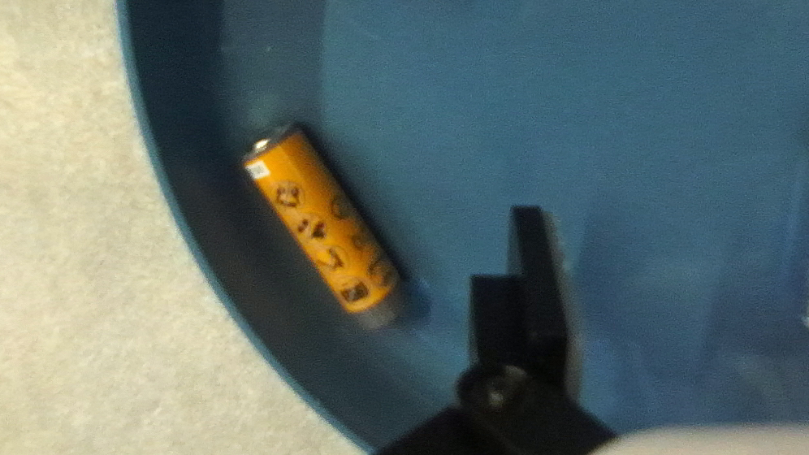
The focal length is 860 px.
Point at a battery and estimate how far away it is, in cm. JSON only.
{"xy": [292, 176], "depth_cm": 17.7}
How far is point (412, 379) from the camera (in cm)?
20.6
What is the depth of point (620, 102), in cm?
17.7
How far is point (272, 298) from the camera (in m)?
0.188
